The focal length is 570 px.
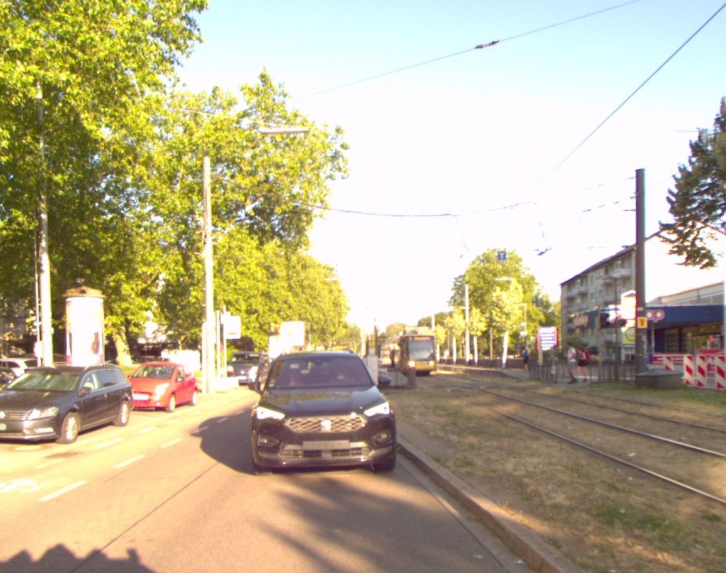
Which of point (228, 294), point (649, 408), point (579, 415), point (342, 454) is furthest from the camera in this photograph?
point (228, 294)

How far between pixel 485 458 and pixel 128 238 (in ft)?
95.6

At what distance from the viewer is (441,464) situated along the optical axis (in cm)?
769

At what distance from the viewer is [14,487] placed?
713 cm

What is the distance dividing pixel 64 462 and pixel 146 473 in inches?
84.8

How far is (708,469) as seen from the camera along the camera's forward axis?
25.7 ft

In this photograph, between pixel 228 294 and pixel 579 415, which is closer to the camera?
pixel 579 415

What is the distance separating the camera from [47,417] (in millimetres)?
9605

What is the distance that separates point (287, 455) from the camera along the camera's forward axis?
6.36m

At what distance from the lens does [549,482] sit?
6.50 meters

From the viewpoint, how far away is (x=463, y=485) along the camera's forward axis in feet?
21.8

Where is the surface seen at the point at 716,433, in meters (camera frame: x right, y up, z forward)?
(6.51, -2.81, 11.06)

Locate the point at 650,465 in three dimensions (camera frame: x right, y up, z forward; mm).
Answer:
(3972, -2539, 8139)

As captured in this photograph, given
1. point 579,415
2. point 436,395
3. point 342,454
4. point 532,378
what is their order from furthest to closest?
1. point 532,378
2. point 436,395
3. point 579,415
4. point 342,454

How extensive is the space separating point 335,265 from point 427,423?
6731 centimetres

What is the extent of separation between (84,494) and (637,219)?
22.6 metres

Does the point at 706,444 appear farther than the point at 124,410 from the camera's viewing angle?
No

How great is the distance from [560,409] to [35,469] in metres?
12.9

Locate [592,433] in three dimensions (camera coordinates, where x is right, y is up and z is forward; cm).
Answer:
(431, -287, 1111)

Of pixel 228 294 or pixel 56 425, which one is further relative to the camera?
pixel 228 294

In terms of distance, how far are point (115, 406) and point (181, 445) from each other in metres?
2.77

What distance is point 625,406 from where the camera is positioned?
16.5 meters

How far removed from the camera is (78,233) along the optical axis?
2554 centimetres
